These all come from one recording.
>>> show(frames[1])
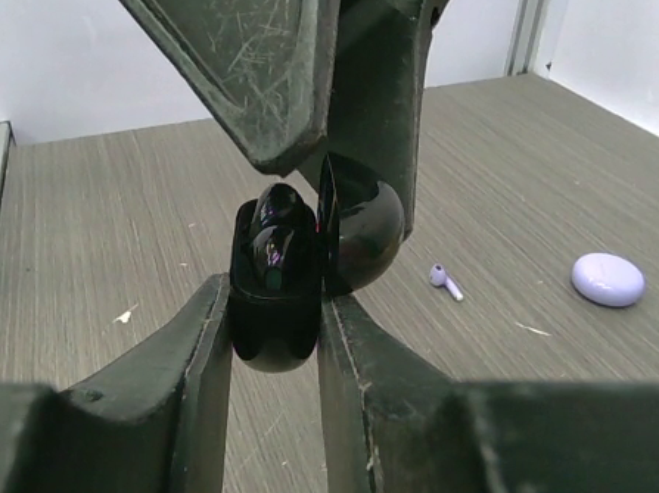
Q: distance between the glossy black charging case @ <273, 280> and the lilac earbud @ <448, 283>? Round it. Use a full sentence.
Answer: The glossy black charging case @ <273, 280> and the lilac earbud @ <448, 283> sit about 0.35 m from each other.
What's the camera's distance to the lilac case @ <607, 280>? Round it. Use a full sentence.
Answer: From where the picture was taken, the lilac case @ <607, 280> is about 0.44 m away.
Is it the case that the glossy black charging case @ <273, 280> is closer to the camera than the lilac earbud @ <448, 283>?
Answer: Yes
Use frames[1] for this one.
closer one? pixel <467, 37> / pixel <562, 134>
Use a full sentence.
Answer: Comparing how far pixel <467, 37> and pixel <562, 134> are from the camera, the nearer is pixel <562, 134>.
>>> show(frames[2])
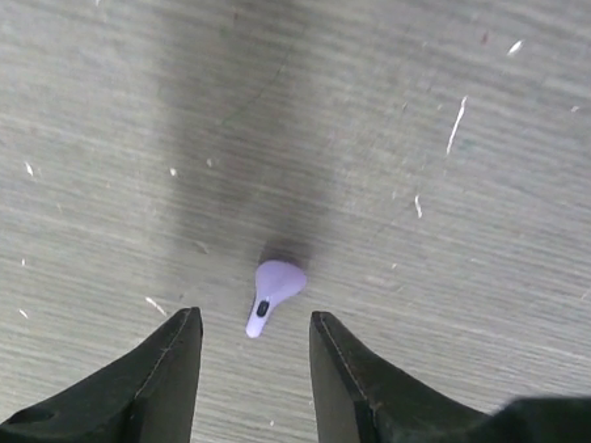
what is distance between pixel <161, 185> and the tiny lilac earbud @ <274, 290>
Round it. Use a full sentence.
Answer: The straight-line distance between pixel <161, 185> and the tiny lilac earbud @ <274, 290> is 0.05 m.
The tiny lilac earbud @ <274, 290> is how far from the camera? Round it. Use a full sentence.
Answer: Along the camera's viewing axis, the tiny lilac earbud @ <274, 290> is 0.16 m out.
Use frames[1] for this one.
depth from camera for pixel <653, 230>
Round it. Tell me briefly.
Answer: The scene depth at pixel <653, 230> is 0.53 m.
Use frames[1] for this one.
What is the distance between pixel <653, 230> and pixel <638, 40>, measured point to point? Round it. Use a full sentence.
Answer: The vector from pixel <653, 230> to pixel <638, 40> has a length of 0.30 m.
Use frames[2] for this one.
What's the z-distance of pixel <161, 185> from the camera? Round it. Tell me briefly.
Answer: In camera coordinates, pixel <161, 185> has a depth of 0.16 m.
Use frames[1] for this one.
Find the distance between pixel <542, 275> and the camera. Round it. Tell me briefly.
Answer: From the lens, pixel <542, 275> is about 0.47 m away.
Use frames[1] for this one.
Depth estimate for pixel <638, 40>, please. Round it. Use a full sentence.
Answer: By my estimate, pixel <638, 40> is 0.71 m from the camera.
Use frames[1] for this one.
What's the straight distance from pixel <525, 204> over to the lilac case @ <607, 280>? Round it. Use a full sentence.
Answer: Taking depth into account, pixel <525, 204> and the lilac case @ <607, 280> are 0.13 m apart.
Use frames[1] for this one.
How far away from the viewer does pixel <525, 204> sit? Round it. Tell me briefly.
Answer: Looking through the camera, pixel <525, 204> is about 0.56 m away.
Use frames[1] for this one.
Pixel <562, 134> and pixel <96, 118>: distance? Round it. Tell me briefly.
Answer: The distance separating pixel <562, 134> and pixel <96, 118> is roughly 0.56 m.
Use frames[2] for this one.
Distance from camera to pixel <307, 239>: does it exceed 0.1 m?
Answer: Yes
